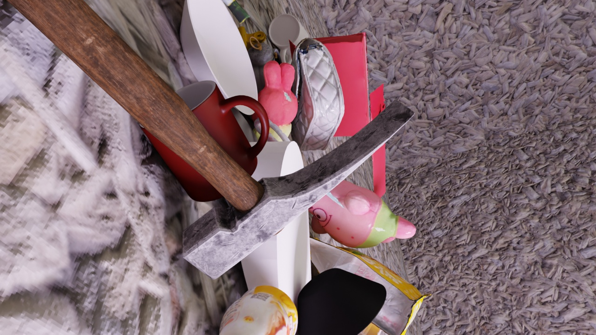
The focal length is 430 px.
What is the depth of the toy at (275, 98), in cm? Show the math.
Endpoints: (290, 64), (278, 128)
True span ≈ 9.7 cm
Span in pixels = sqrt((290 - 278)^2 + (128 - 64)^2) = 65 px
Distance = focal length * true span / span in pixels = 430 * 9.7 / 65 = 64.2 cm
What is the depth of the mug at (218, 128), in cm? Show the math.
Endpoints: (184, 86), (250, 175)
True span ≈ 9.8 cm
Span in pixels = sqrt((250 - 184)^2 + (175 - 86)^2) = 111 px
Distance = focal length * true span / span in pixels = 430 * 9.8 / 111 = 38.0 cm
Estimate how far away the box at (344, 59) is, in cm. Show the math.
Endpoints: (280, 14), (362, 128)
True span ≈ 32.2 cm
Span in pixels = sqrt((362 - 280)^2 + (128 - 14)^2) = 140 px
Distance = focal length * true span / span in pixels = 430 * 32.2 / 140 = 98.9 cm
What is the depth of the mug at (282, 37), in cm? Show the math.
Endpoints: (284, 13), (290, 63)
True span ≈ 11.5 cm
Span in pixels = sqrt((290 - 284)^2 + (63 - 13)^2) = 50 px
Distance = focal length * true span / span in pixels = 430 * 11.5 / 50 = 98.9 cm
